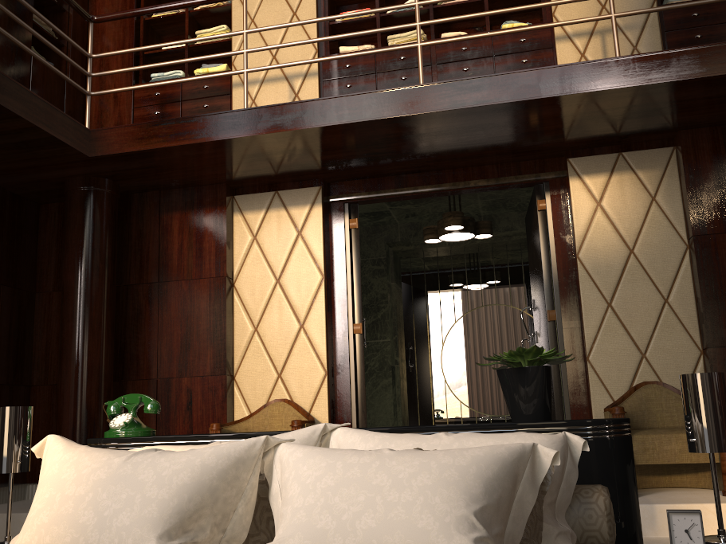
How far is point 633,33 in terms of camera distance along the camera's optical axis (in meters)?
4.21

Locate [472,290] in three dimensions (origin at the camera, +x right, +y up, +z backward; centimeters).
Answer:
(94, -16, -605)

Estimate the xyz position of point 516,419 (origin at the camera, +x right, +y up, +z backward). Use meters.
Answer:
(0.41, -0.40, -1.89)

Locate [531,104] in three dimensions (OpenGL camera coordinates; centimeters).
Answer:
(84, 84, -356)

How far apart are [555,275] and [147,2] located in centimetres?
355

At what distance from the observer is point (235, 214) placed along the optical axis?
15.0ft

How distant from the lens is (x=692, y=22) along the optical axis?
421 centimetres

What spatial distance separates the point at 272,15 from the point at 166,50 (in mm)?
859

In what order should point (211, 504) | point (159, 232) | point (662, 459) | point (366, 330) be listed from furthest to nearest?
point (366, 330)
point (159, 232)
point (662, 459)
point (211, 504)

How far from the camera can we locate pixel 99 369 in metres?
4.12

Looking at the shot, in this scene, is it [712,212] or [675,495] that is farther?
[712,212]

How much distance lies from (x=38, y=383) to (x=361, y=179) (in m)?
2.45

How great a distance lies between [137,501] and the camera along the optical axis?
4.04 ft

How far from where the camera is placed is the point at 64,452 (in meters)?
1.38

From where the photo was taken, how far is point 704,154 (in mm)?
3902

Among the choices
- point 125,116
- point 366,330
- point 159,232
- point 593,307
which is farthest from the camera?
point 366,330

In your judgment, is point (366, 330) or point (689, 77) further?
point (366, 330)

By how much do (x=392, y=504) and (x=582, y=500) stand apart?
2.07ft

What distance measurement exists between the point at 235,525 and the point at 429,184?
3.38 meters

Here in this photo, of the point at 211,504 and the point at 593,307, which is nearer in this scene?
the point at 211,504

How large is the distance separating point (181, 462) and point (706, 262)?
131 inches

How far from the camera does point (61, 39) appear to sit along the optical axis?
499 cm

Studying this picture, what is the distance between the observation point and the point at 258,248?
4476 millimetres
